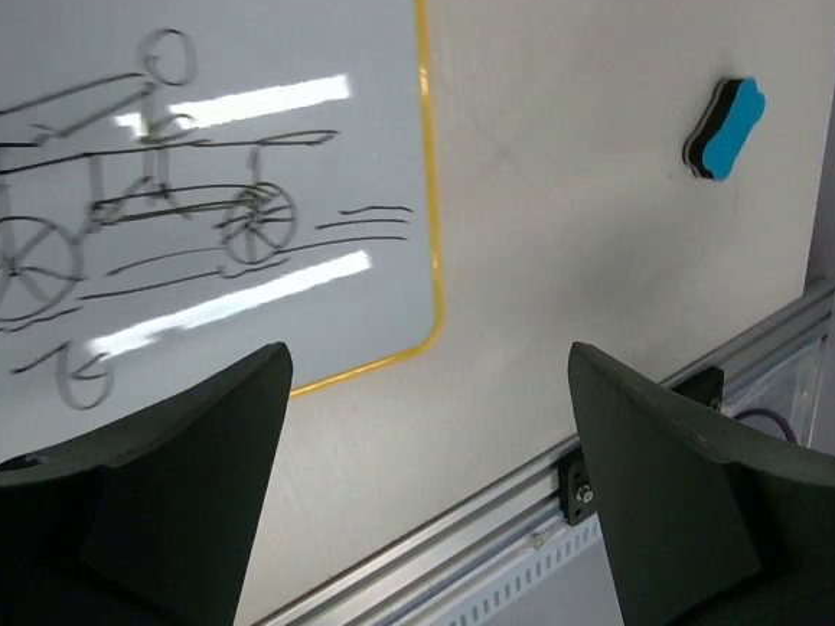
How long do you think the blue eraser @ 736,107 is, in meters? 0.078 m
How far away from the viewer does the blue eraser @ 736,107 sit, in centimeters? 39.2 cm
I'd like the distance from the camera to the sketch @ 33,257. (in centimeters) 22.5 cm
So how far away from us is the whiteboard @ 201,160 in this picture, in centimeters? 24.2 cm
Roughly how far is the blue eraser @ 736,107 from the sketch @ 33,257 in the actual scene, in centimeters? 43.2 cm
